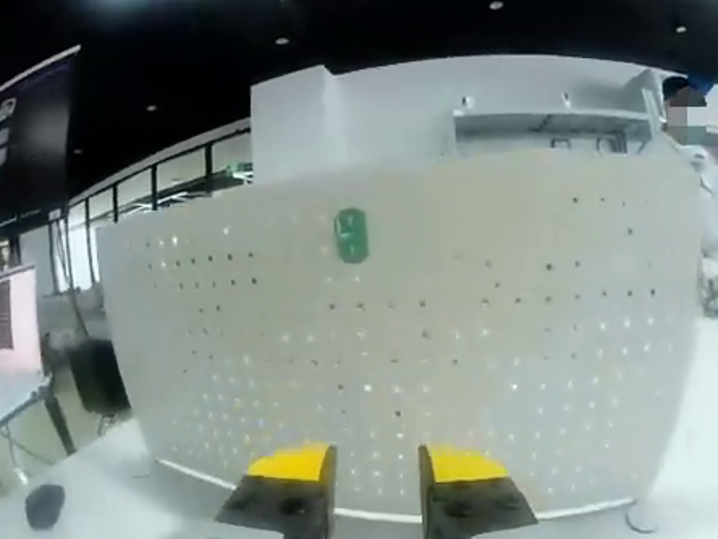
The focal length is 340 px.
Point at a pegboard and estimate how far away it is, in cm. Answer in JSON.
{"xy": [515, 322], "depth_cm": 26.1}
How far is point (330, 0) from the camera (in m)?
1.75
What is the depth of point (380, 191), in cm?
27.0
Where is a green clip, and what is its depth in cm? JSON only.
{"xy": [348, 225], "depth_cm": 28.1}
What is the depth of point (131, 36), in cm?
155.2
